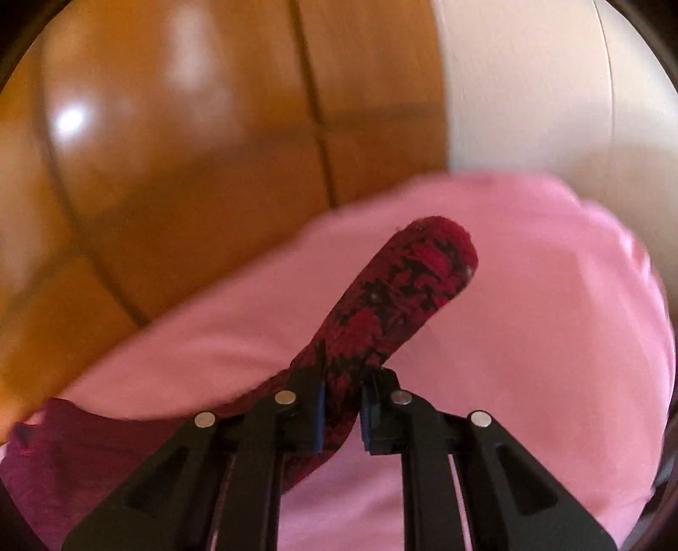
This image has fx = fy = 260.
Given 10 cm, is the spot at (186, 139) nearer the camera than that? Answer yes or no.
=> no
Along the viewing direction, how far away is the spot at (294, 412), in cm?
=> Its depth is about 7.1 cm.
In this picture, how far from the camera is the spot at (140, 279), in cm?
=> It's 34.9 cm away.
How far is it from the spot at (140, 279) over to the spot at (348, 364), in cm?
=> About 42.8 cm apart.
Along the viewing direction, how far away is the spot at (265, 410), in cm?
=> Maybe 6.9 cm.
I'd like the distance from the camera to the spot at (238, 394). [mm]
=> 217 mm from the camera.
